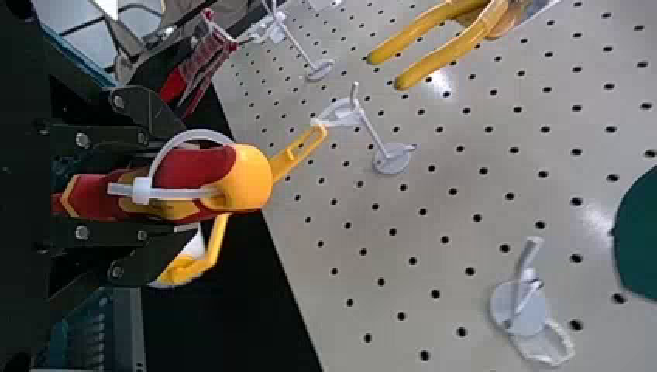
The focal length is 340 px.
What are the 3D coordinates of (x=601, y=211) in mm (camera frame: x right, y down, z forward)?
(178, 18, 222)

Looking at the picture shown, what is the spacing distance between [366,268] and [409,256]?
3.6 cm

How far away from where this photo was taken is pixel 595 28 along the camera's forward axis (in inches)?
11.43

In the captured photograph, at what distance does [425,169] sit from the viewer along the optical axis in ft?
0.950

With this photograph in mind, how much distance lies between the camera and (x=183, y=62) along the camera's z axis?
323 millimetres

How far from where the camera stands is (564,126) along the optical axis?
259mm

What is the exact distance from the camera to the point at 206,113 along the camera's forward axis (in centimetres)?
51.1

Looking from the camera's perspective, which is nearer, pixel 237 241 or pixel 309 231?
pixel 309 231

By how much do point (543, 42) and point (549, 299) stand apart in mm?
230

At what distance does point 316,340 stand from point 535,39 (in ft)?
1.074

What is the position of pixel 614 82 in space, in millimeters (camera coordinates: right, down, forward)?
(219, -79, 260)

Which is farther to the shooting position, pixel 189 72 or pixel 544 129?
pixel 189 72

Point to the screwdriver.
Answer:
(248, 177)

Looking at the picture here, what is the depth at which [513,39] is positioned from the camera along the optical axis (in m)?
0.320

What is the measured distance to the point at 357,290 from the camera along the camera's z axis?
26.2 centimetres

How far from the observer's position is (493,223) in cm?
24.5

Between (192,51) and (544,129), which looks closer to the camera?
(544,129)

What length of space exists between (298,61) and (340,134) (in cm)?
15.6
